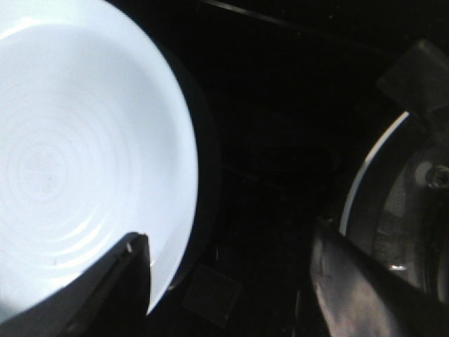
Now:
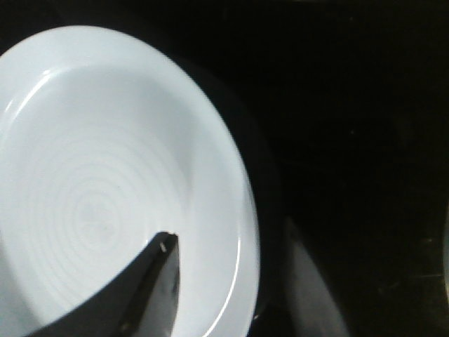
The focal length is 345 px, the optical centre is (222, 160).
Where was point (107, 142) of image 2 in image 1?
[66, 99]
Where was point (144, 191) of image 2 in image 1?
[96, 148]
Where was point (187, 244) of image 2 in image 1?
[129, 201]
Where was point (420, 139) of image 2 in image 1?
[335, 139]
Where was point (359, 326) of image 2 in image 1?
on the gripper
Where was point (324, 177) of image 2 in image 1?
[257, 159]
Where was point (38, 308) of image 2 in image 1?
out of view
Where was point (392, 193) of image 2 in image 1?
[308, 179]
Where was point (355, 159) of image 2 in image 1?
[284, 148]
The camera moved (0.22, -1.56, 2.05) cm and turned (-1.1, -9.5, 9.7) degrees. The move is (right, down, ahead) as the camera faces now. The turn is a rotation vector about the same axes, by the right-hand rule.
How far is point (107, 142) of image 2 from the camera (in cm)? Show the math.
Match in image 1: (66, 99)
Lens distortion: small
With the camera's turn undone = (66, 99) rotated by (1.1, 9.5, -9.7) degrees = (122, 117)
Shift in y = 117 - 142 = -25 px
Pixels from centre = 117 - 160 = -43 px
Depth = (focal length * move down - pixels from centre * move ahead) / shift = (345 * (-1.56) - (-43) * 2.05) / (-25) = (-538.2 - (-88.15)) / (-25) = -450.05 / (-25) = 18.0 cm
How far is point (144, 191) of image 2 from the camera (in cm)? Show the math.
Match in image 1: (96, 148)
Lens distortion: small
With the camera's turn undone = (96, 148) rotated by (1.1, 9.5, -9.7) degrees = (157, 158)
Shift in y = 158 - 191 = -33 px
Pixels from centre = 158 - 160 = -2 px
Depth = (focal length * move down - pixels from centre * move ahead) / shift = (345 * (-1.56) - (-2) * 2.05) / (-33) = (-538.2 - (-4.1)) / (-33) = -534.1 / (-33) = 16.2 cm
